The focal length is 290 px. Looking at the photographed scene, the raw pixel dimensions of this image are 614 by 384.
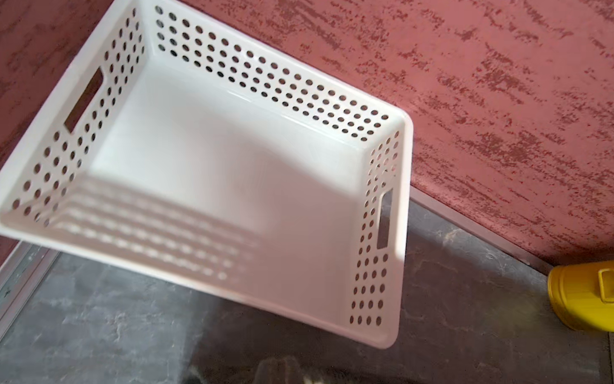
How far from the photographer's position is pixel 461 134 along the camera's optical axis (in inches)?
14.51

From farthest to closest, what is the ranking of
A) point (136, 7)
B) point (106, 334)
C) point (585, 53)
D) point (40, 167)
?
point (136, 7)
point (585, 53)
point (106, 334)
point (40, 167)

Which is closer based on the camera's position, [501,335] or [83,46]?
[83,46]

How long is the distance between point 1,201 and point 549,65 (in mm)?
452

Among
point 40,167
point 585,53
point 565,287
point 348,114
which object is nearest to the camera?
point 40,167

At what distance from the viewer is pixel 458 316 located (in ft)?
1.30

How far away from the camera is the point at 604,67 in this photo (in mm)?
271

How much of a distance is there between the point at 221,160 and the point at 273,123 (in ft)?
0.29

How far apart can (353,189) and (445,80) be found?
6.02 inches

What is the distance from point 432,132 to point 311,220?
18.3 cm

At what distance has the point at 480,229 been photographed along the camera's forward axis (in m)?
0.46

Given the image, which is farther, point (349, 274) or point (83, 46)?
point (349, 274)

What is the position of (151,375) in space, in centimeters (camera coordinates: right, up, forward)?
(-14.5, -16.0, 24.4)

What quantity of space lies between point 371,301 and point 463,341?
178 millimetres

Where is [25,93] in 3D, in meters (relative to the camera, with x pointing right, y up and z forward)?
(-0.234, 0.077, 0.219)

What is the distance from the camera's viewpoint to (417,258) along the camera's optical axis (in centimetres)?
40.3

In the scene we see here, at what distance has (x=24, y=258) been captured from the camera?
237mm

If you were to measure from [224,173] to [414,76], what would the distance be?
23.3 centimetres

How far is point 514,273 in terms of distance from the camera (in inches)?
18.07

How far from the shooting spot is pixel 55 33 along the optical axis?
0.23 m

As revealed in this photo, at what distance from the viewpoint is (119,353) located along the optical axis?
240 millimetres

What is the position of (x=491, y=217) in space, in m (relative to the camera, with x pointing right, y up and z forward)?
(0.285, -0.040, 0.478)

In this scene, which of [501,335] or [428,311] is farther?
[501,335]
